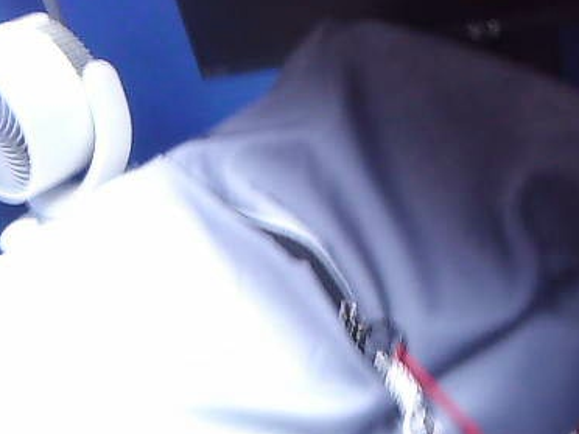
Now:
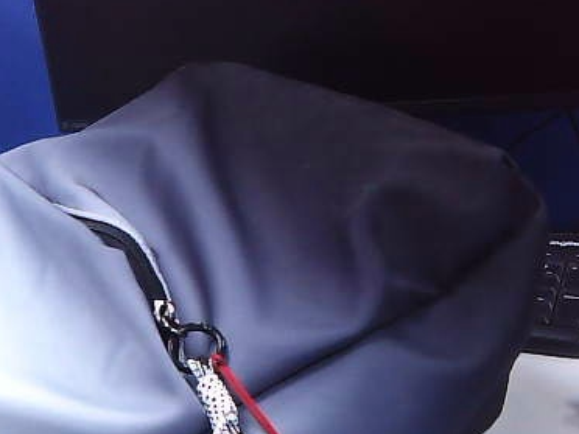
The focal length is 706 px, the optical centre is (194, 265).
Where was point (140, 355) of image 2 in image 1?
[334, 351]
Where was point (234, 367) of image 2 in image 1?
[414, 354]
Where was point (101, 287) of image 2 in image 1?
[295, 295]
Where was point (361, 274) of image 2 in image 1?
[517, 259]
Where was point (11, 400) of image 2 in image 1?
[244, 395]
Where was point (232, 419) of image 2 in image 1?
[419, 400]
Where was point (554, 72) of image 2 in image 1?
out of view
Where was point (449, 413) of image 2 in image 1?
out of view
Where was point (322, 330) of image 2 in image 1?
[486, 315]
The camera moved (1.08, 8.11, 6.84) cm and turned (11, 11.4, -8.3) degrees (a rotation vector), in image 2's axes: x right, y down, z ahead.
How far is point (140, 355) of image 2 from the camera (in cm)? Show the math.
Match in image 1: (334, 351)
Lens distortion: small
Without the rotation = (334, 351) rotated by (-11, -11.4, 8.3) degrees = (171, 501)
Disparity in y = 501 − 355 = 146 px
Pixels from centre = 501 − 265 = 236 px
Depth = (focal length × move down − pixels from centre × move ahead) ÷ disparity = (706 × 8.11 − 236 × 6.84) ÷ 146 = (5725.66 − 1614.24) ÷ 146 = 4111.42 ÷ 146 = 28.2 cm
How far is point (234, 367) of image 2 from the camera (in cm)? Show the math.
Match in image 1: (414, 354)
Lens distortion: small
Without the rotation = (414, 354) rotated by (-11, -11.4, 8.3) degrees = (249, 512)
Disparity in y = 512 − 367 = 145 px
Pixels from centre = 512 − 265 = 247 px
Depth = (focal length × move down − pixels from centre × move ahead) ÷ disparity = (706 × 8.11 − 247 × 6.84) ÷ 145 = (5725.66 − 1689.48) ÷ 145 = 4036.18 ÷ 145 = 27.8 cm
